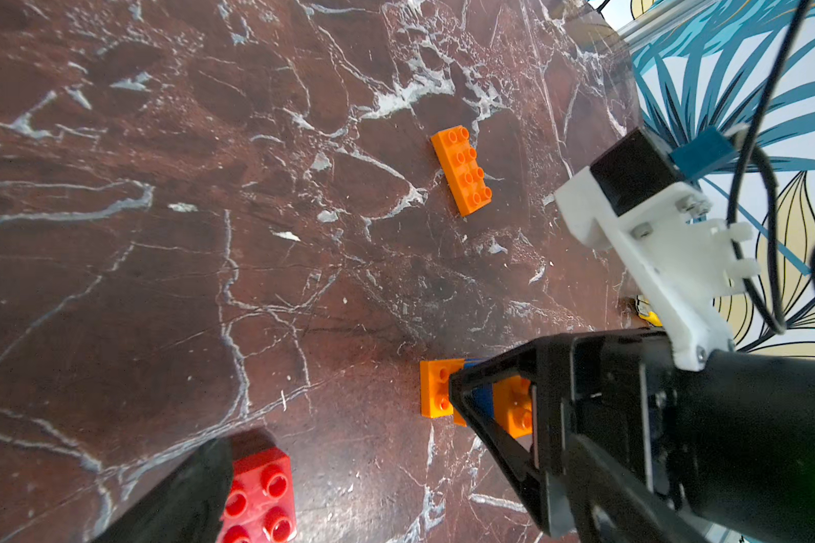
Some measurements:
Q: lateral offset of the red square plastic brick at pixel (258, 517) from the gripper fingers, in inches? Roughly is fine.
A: Left 2 in.
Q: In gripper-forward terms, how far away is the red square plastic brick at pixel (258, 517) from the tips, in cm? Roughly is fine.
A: 2 cm.
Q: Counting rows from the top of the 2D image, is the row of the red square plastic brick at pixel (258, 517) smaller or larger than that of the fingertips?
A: Larger.
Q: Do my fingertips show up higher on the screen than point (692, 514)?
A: Yes.
